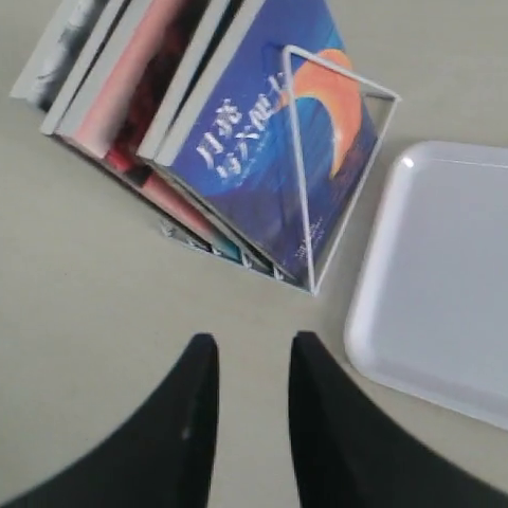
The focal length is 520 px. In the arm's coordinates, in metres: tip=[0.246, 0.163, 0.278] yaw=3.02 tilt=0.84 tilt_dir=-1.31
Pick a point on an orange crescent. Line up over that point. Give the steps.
Orange crescent: at (344, 103)
Spot straight below the gripper: (404, 433)
Offset right in the image ≈ -0.010 m
Offset up in the image ≈ 0.218 m
Image right, in the arm's axes = (cos(yaw), sin(yaw)) = (cos(3.02), sin(3.02)) = (-0.993, 0.121)
Image up, in the arm's axes = (-sin(yaw), cos(yaw)) = (-0.121, -0.993)
Move = offset right × image right + offset up × image up = -0.010 × (-0.993, 0.121) + 0.218 × (-0.121, -0.993) = (-0.016, -0.218) m
New position = tip + move = (0.246, 0.163) + (-0.016, -0.218) = (0.230, -0.055) m
Length of the move = √((-0.016)² + (-0.218)²) = 0.219 m
Lined up before moving (within 0.02 m)? 0.219 ≥ 0.02, so no
